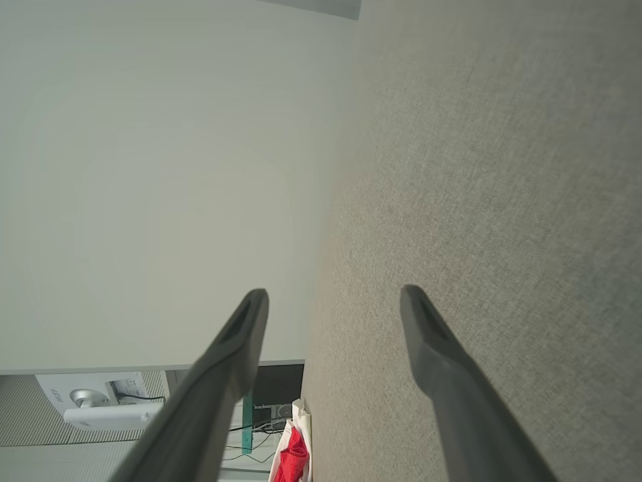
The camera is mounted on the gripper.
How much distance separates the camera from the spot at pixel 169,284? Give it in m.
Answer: 0.856 m
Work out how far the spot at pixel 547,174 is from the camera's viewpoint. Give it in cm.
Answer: 12.0 cm
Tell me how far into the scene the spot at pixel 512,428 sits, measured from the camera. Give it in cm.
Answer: 5.6 cm
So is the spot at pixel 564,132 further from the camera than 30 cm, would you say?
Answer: Nope
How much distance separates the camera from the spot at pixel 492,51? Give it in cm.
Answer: 14.8 cm
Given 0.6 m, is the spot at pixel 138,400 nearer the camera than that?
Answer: Nope
